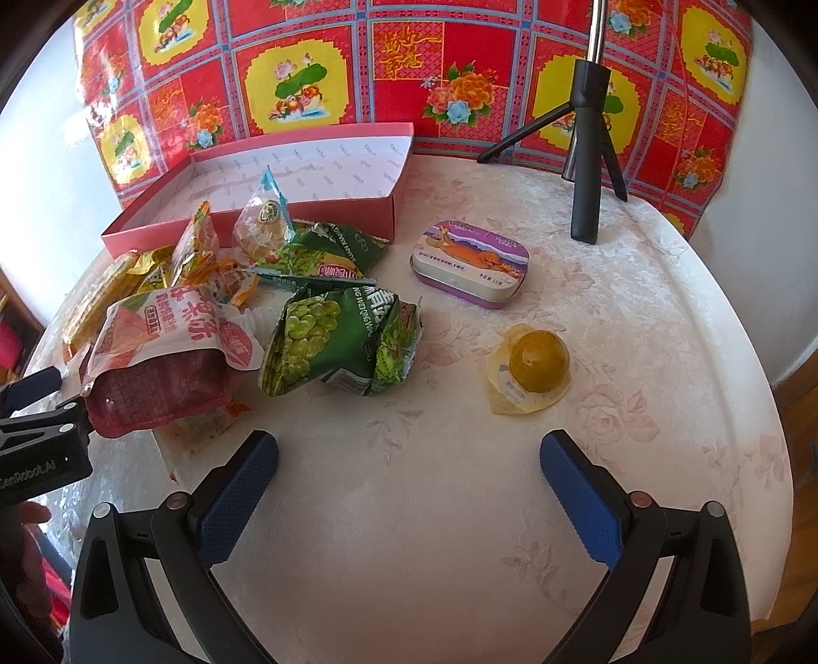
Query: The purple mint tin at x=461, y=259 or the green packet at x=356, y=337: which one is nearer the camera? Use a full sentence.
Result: When the purple mint tin at x=461, y=259 and the green packet at x=356, y=337 are compared by distance to the camera, the closer is the green packet.
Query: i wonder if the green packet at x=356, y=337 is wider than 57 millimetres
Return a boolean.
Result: false
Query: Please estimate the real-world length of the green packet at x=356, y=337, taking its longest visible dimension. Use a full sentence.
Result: Measured along its longest side, the green packet at x=356, y=337 is about 5.6 centimetres.
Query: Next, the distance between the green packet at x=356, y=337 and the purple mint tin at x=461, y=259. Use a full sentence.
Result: As the crow flies, the green packet at x=356, y=337 to the purple mint tin at x=461, y=259 is 7.3 centimetres.
